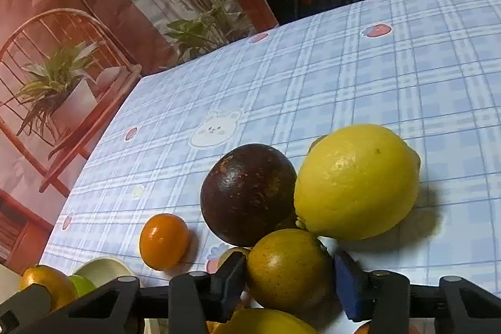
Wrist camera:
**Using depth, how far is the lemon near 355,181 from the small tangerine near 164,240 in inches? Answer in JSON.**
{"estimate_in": 5.8}

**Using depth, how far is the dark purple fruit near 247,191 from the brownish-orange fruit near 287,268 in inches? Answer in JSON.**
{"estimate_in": 2.2}

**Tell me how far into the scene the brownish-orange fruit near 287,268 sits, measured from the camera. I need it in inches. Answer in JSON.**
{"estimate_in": 5.0}

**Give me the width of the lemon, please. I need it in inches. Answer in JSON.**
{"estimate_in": 2.4}

